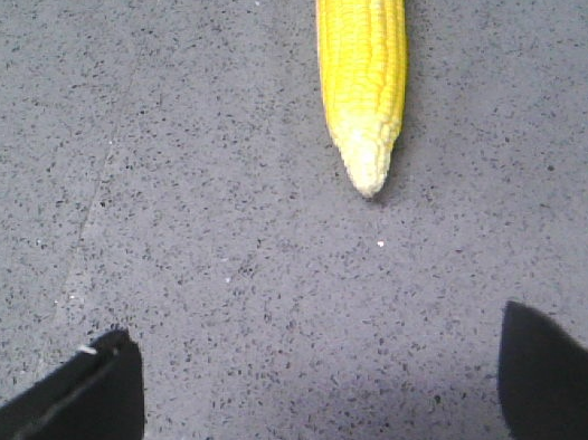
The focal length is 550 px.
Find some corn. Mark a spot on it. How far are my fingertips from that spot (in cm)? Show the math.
Where the fingertips would meet: at (328, 365), depth ≈ 11.7 cm
Corn: at (364, 60), depth ≈ 27.6 cm
Forward = object depth - fingertip depth = 27.6 - 11.7 = 15.9 cm
Right of the fingertips ≈ 2.3 cm
Down from the fingertips ≈ -10.9 cm
Total distance = √(forward² + right² + down²) = √(15.9² + 2.3² + (-10.9)²) = 19.4 cm
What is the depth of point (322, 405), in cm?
23.5
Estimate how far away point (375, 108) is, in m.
0.267
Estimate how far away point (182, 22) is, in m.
0.347
